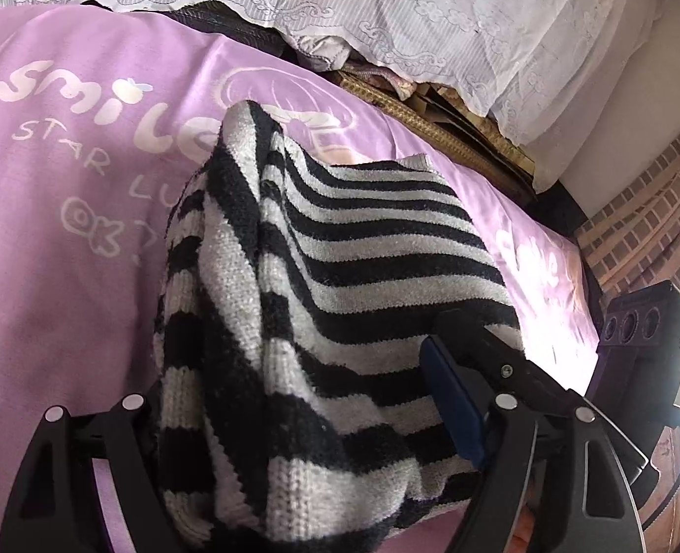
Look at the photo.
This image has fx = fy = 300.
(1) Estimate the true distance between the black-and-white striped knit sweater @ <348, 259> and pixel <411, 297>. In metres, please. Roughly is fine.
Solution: approximately 0.03 metres
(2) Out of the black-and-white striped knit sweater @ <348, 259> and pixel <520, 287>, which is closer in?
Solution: the black-and-white striped knit sweater @ <348, 259>
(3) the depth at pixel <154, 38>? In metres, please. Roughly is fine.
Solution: approximately 0.21 metres
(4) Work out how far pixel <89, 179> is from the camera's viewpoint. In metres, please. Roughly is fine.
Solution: approximately 0.12 metres
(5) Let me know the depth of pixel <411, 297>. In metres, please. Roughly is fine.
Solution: approximately 0.13 metres
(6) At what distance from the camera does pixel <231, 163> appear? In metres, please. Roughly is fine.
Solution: approximately 0.10 metres
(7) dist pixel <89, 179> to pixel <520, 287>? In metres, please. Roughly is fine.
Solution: approximately 0.47 metres
